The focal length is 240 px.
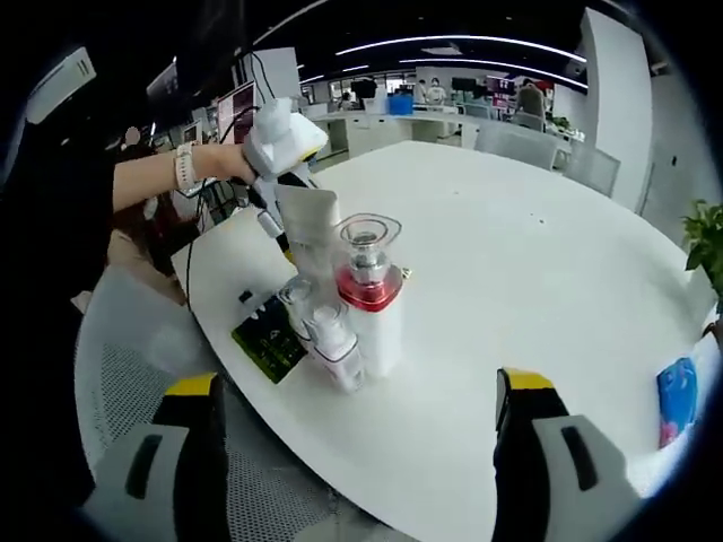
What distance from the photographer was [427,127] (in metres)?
2.932

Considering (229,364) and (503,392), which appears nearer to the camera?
(503,392)

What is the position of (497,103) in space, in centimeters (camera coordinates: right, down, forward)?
(260.6, -315.6, 310.3)

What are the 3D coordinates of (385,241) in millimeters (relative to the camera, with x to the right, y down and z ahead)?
(14, -16, 130)

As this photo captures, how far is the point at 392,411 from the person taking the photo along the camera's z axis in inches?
7.78

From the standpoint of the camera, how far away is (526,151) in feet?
2.656

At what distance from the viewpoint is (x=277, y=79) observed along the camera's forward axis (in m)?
3.228

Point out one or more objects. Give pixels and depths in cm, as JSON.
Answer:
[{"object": "table", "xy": [541, 250], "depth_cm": 34.6}]

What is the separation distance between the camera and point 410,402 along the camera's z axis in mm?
202

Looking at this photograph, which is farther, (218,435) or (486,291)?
(486,291)

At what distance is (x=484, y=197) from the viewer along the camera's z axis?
51.4 centimetres

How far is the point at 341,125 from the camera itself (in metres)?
3.369

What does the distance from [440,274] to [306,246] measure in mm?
228

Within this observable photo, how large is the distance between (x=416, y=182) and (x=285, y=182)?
1.421 ft

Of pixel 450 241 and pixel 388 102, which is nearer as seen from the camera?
pixel 450 241

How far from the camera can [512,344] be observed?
22.8 centimetres

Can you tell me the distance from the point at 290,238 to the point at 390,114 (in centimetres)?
297.8

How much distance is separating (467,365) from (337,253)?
0.185 m
